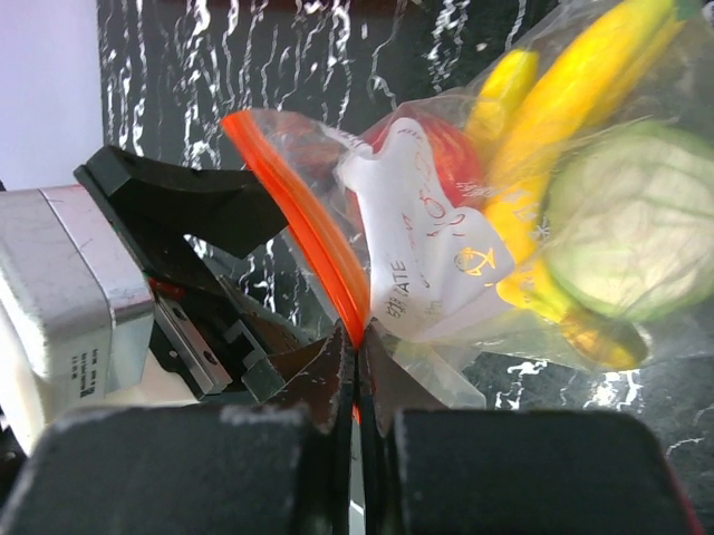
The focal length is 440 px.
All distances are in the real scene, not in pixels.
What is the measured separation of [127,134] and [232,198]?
506 mm

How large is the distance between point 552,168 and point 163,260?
19.2 centimetres

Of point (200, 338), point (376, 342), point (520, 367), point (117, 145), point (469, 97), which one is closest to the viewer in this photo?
point (376, 342)

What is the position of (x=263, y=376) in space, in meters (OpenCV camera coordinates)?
(-0.029, 0.031, 0.131)

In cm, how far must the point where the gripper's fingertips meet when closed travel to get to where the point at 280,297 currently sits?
34.1

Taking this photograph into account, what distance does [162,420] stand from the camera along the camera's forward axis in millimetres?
34

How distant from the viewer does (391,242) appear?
14.2 cm

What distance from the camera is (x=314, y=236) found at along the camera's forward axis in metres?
0.13

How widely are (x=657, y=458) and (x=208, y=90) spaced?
53.1 cm

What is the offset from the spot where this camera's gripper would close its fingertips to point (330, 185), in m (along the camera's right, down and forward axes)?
(-0.009, -0.049, -0.001)

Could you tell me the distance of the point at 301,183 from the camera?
14.7 cm

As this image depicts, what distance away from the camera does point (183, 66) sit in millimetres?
495

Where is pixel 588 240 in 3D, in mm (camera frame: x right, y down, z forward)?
(112, -16, 214)

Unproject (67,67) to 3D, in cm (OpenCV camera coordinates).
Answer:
(-42.7, -29.8, 62.8)

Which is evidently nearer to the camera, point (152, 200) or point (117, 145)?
point (152, 200)

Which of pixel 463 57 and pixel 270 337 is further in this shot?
pixel 463 57

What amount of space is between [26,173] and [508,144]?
712 mm

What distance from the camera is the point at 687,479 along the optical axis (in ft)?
0.91

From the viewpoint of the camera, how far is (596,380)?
0.30 metres

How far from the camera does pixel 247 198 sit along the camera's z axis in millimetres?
207

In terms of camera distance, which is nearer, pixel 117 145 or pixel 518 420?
pixel 518 420

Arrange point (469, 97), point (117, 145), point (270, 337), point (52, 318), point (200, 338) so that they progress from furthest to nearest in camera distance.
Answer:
point (117, 145) → point (469, 97) → point (270, 337) → point (200, 338) → point (52, 318)

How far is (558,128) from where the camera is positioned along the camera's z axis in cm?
22.5

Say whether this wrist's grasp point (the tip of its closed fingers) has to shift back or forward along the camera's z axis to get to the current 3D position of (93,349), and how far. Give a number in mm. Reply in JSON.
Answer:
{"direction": "back", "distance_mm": 57}

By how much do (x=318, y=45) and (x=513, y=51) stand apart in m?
0.18

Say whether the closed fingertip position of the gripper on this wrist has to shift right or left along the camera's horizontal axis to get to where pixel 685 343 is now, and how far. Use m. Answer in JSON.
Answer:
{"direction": "right", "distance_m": 0.194}

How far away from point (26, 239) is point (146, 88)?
0.55 metres
